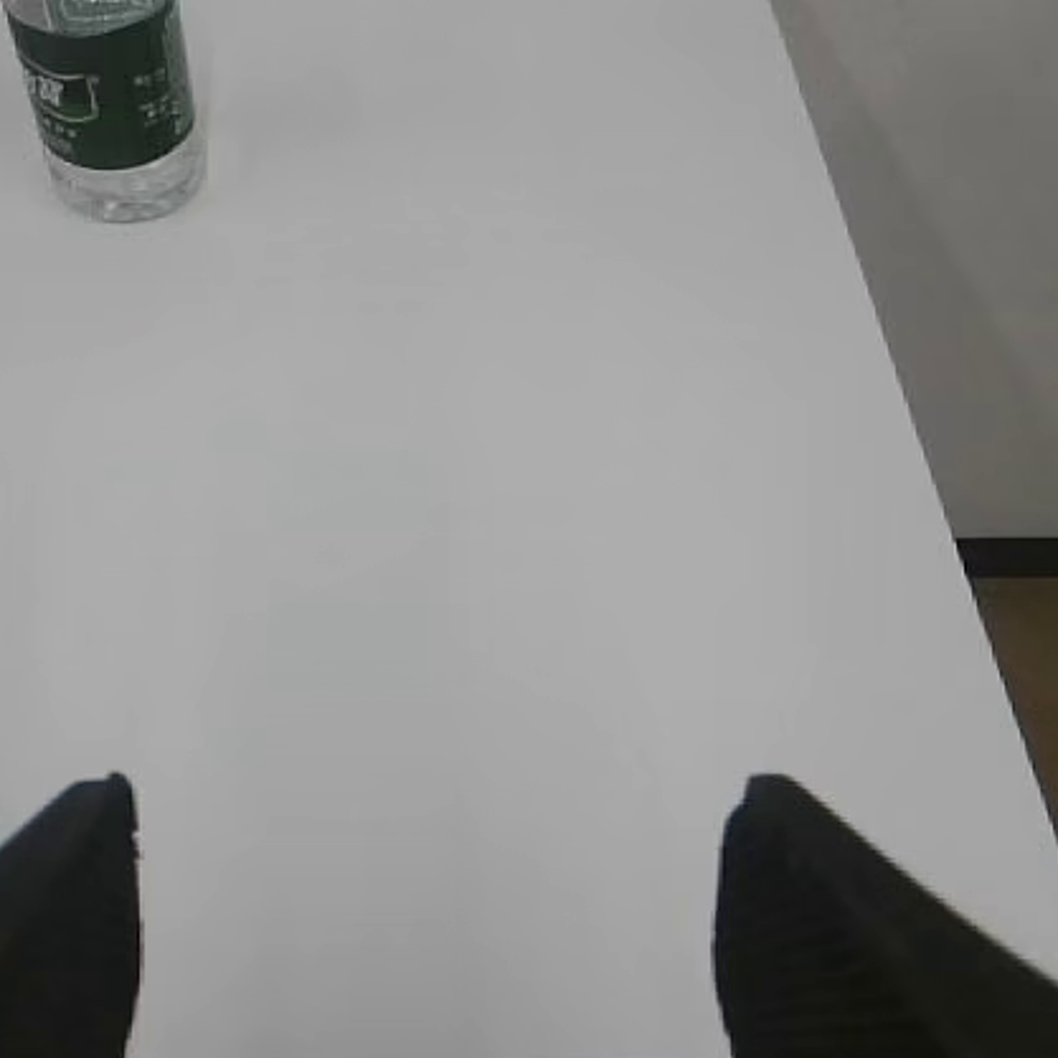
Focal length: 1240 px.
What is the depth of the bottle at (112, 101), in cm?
40.8
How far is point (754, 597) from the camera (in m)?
0.392
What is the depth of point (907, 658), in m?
0.380
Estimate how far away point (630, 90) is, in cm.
53.4
